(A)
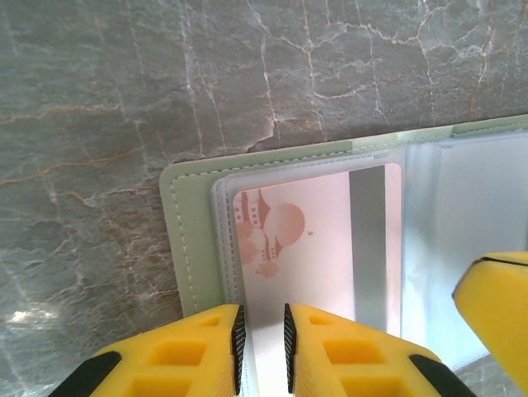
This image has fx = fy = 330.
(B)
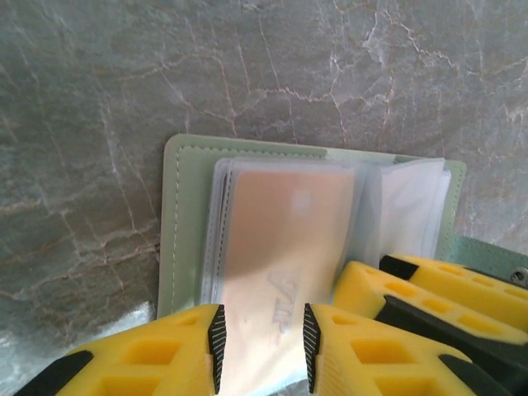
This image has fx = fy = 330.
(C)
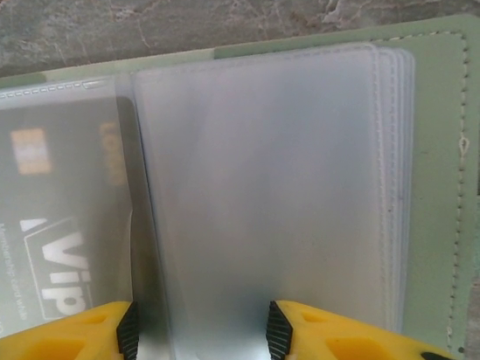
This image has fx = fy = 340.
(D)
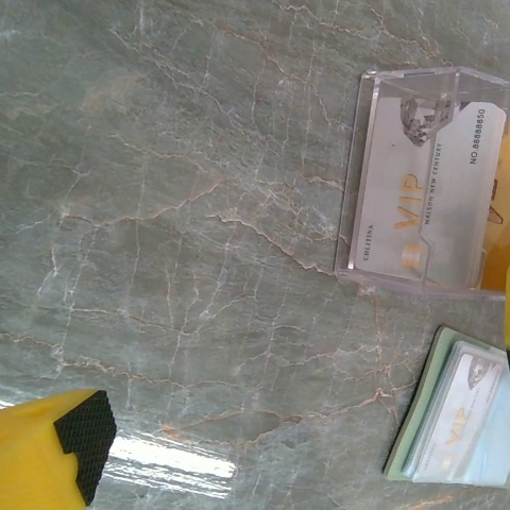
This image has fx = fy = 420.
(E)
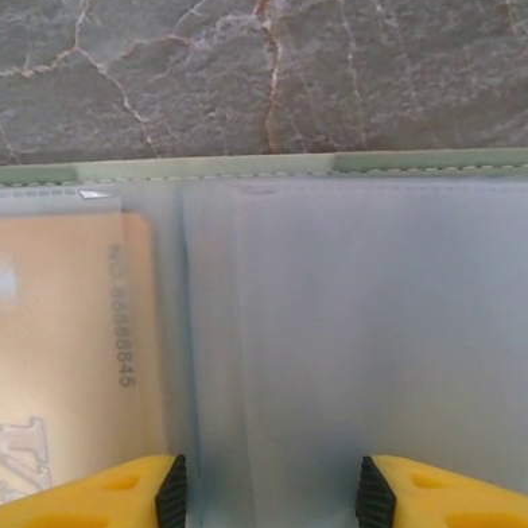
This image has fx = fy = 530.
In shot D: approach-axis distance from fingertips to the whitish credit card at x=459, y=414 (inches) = 5.5
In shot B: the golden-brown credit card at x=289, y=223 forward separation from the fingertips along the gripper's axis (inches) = 1.1
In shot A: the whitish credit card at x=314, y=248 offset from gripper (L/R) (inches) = right 0.6
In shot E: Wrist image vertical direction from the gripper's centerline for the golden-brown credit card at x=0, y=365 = up
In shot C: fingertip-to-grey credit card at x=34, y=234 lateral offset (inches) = left 1.9
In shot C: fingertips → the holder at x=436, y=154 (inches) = 2.8
